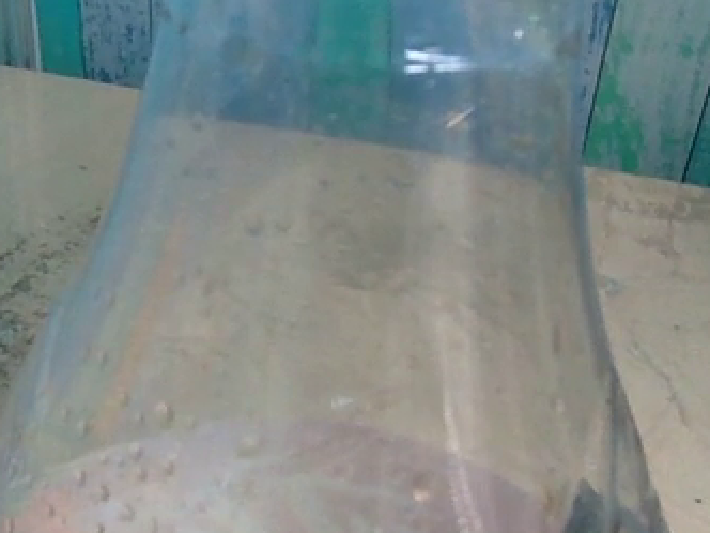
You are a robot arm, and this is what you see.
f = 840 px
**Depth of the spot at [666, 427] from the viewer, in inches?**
It's about 15.4in away.

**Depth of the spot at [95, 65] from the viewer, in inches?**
It's about 32.1in away.

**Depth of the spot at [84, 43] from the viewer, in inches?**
It's about 31.7in away.

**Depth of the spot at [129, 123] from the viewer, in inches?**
It's about 26.1in away.

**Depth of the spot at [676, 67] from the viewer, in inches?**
It's about 26.2in away.

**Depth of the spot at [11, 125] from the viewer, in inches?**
It's about 25.1in away.

